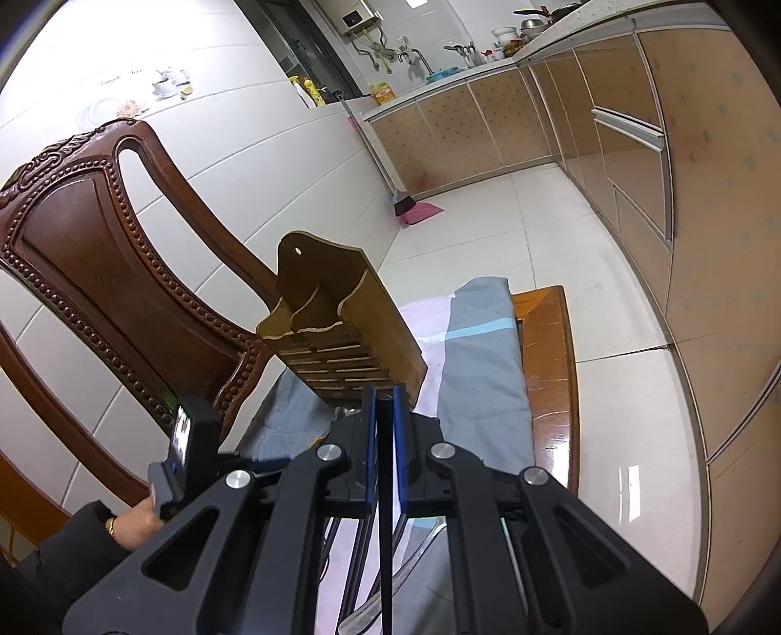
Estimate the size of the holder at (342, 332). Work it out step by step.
True span ≈ 17.5 cm
Opposite edges: (275, 306), (417, 344)
Span in the image = √((417 − 275)² + (344 − 306)²) = 147 px
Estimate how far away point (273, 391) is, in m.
0.437
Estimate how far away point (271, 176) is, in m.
1.046
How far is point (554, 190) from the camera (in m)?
1.378
